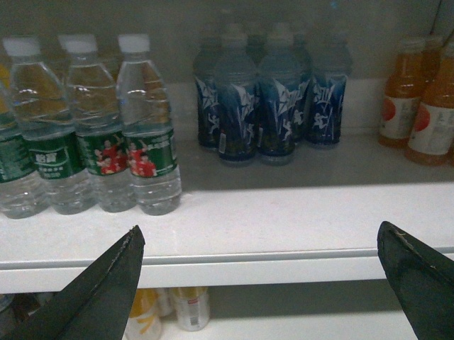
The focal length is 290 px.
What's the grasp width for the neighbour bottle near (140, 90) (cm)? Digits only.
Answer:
5.6
